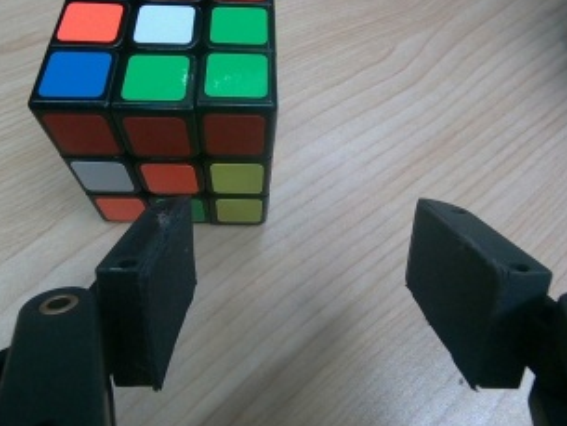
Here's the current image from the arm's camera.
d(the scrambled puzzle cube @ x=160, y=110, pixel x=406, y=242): 0.093 m
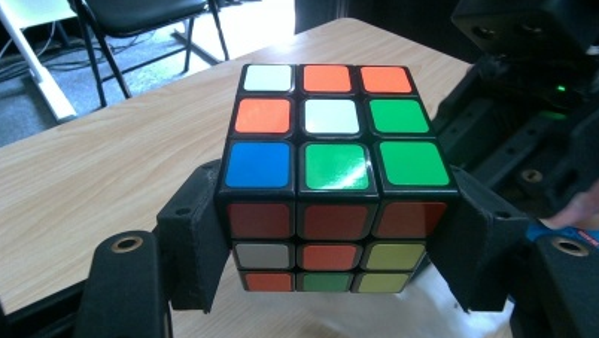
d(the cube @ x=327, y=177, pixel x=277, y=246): 0.023 m
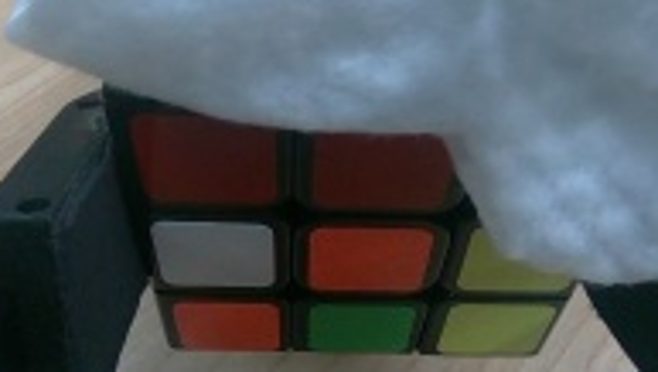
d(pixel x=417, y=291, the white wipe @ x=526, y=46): 0.042 m
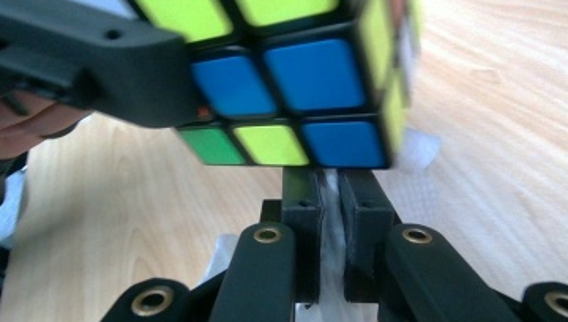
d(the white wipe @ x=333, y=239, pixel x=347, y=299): 0.018 m
